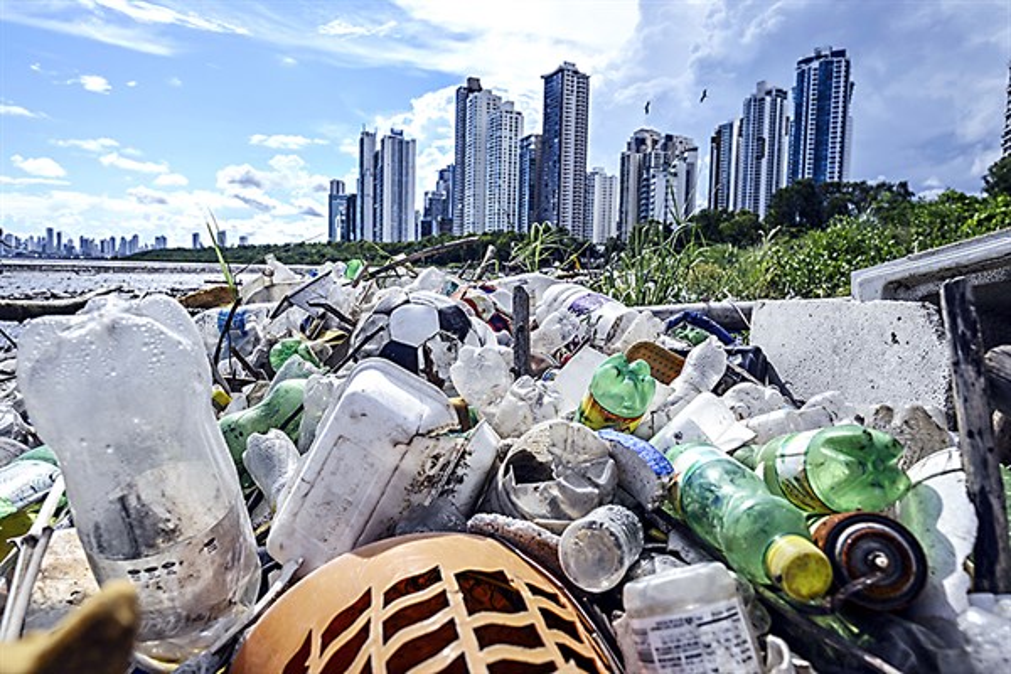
**Question:** Estimate how far from the lens the styrofoam piece at (x=361, y=464) is. Measure in cm. Answer in a sentence.
**Answer:** It's about 97.4 cm away.

**Question:** The green plastic bottle at (x=747, y=521): how wide, in cm? Tell me briefly.
**Answer:** About 6.5 cm across.

**Question:** Give your best guess for how wide the white plastic cup at (x=600, y=548) is. Measure in cm. Tell me briefly.
**Answer:** About 6.2 cm across.

**Question:** Distance between the white plastic cup at (x=600, y=548) and the green plastic bottle at (x=747, y=521) please
Measure in cm. Answer in a sentence.
**Answer:** It's about 12.7 cm.

